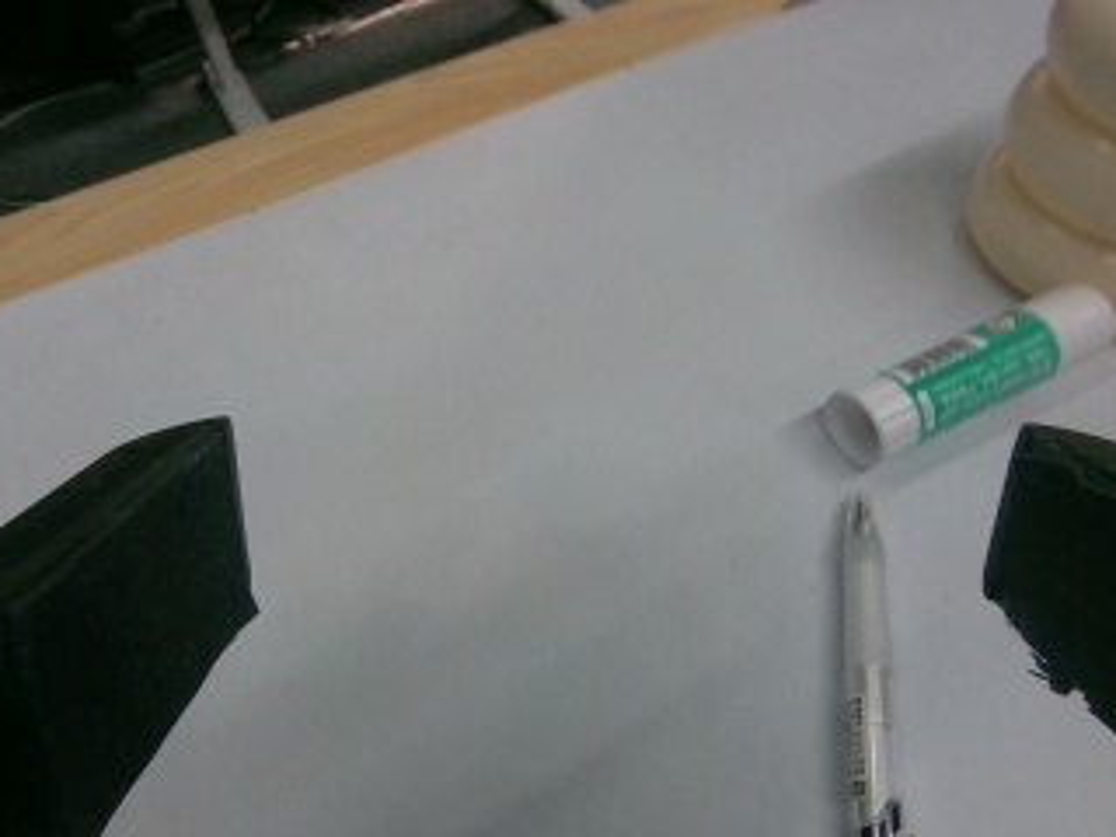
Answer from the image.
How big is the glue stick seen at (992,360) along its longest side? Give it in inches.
I'd guess 3.9 inches.
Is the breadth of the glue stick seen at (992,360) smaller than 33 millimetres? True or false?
true
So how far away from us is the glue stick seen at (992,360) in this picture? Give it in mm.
Close to 230 millimetres.
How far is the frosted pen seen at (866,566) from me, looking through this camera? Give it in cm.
20.7 centimetres or so.
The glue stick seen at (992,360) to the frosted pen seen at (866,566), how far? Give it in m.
It comes to 0.079 metres.
